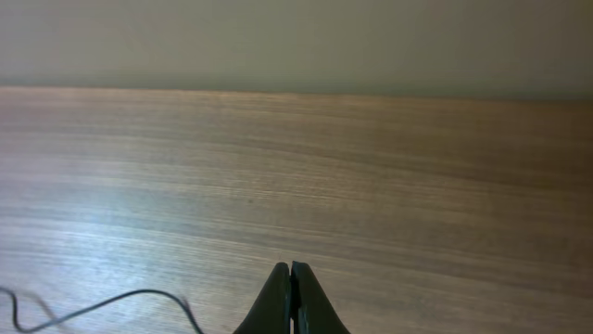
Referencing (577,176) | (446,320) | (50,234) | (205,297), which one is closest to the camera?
(446,320)

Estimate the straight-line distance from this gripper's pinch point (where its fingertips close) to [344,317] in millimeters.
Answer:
233

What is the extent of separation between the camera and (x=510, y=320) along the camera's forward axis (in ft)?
0.911

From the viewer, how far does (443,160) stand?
370mm

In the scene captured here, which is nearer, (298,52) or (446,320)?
(446,320)

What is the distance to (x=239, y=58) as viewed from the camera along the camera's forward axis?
0.430 m

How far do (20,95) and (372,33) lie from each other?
1.912 ft

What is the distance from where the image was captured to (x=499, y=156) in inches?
14.37

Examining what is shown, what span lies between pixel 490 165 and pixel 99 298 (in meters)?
0.472

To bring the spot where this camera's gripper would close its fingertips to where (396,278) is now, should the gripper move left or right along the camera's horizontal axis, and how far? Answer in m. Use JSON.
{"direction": "right", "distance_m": 0.105}

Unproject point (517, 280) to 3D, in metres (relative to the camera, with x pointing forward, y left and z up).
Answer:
(0.294, -0.221, -0.113)

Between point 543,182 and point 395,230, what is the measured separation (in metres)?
0.184

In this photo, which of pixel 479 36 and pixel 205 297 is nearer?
pixel 205 297

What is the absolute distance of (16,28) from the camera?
17.12 inches

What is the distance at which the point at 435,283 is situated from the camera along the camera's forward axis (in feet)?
0.983

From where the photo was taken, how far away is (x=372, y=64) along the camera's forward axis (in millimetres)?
407

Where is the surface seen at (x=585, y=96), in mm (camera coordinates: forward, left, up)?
(399, -390, 93)

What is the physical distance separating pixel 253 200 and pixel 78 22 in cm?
34.9

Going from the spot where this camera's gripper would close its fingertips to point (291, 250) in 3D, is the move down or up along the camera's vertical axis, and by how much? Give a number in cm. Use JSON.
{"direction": "down", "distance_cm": 5.8}

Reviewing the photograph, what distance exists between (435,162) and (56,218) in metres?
0.482

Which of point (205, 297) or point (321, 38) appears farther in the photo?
point (321, 38)

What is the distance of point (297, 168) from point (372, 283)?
159mm

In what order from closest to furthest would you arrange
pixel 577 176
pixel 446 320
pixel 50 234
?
pixel 446 320, pixel 577 176, pixel 50 234

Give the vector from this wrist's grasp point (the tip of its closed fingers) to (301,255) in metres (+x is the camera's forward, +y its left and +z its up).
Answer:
(0.232, -0.009, -0.062)

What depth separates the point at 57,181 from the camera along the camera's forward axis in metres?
0.408

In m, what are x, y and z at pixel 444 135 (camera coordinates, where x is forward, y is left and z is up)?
(0.388, -0.195, 0.039)

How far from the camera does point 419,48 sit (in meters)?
0.376
